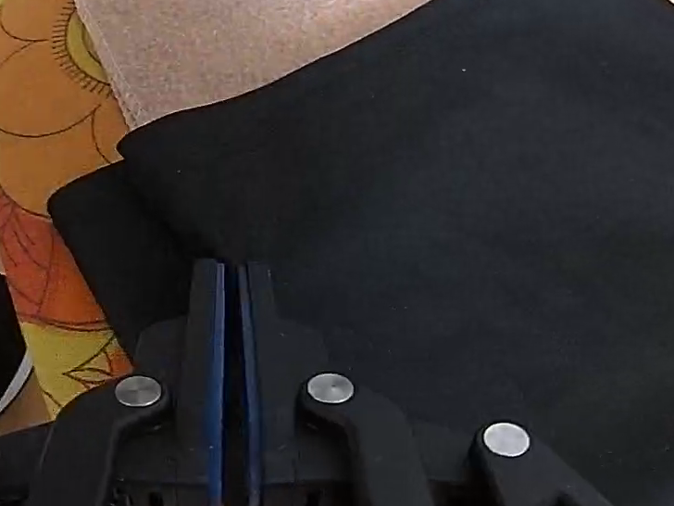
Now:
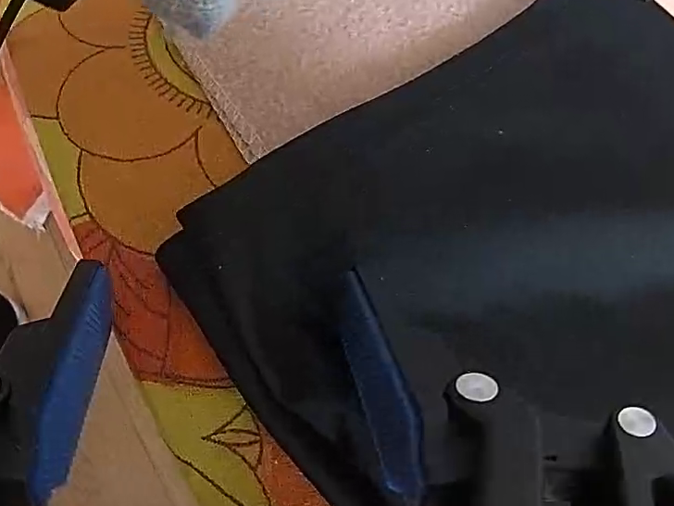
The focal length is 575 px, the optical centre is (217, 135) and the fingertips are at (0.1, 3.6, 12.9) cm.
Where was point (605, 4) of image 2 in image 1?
out of view
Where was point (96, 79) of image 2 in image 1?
[21, 68]
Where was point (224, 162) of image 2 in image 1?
[113, 136]
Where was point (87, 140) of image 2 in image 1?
[6, 121]
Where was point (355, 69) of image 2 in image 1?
[253, 46]
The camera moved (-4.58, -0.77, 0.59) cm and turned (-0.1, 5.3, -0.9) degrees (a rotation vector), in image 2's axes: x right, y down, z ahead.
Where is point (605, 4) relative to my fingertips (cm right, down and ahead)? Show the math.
Match in image 1: out of view, so can't triangulate
Depth by eye ≈ 18.1 cm
Right of the camera ≈ 15.0 cm
Down from the camera ≈ -5.1 cm
From the fingertips = (right, down, depth) - fingertips = (15.0, -5.1, 18.1) - (0.1, 3.6, 12.9) = (14.9, -8.7, 5.2) cm
Between the fingers? no
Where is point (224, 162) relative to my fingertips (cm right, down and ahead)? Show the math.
Match in image 1: (113, 136)
Lens distortion: small
Corrected for the turn = (113, 136) rotated by (0.1, -5.3, 0.9) degrees = (57, 133)
Parallax in x = 57 - 224 = -167 px
Pixels from centre = 57 - 217 = -160 px
Depth = (focal length × move right - pixels from centre × move ahead) / parallax = (575 × (-4.58) - (-160) × 0.59) / (-167) = (-2633.5 - (-94.4)) / (-167) = -2539.1 / (-167) = 15.2 cm
Right of the camera = (x - centre x) × depth / focal length = (224 - 217) × 15.2 / 575 = 0.2 cm
Down from the camera = (y - centre y) × depth / focal length = (162 - 135) × 15.2 / 575 = 0.7 cm
From the fingertips = (right, down, depth) - fingertips = (0.2, 0.7, 15.2) - (0.1, 3.6, 12.9) = (0.1, -2.9, 2.3) cm
Between the fingers? no
